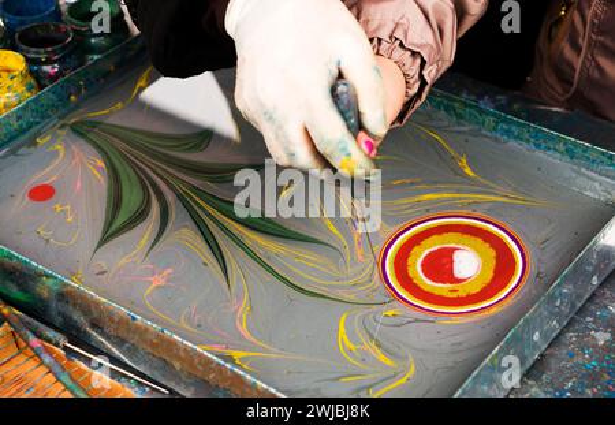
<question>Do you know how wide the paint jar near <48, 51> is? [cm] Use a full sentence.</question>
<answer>The paint jar near <48, 51> has a width of 6.3 cm.</answer>
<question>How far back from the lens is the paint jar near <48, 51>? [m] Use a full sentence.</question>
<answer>The distance between the lens and the paint jar near <48, 51> is 1.239 m.</answer>
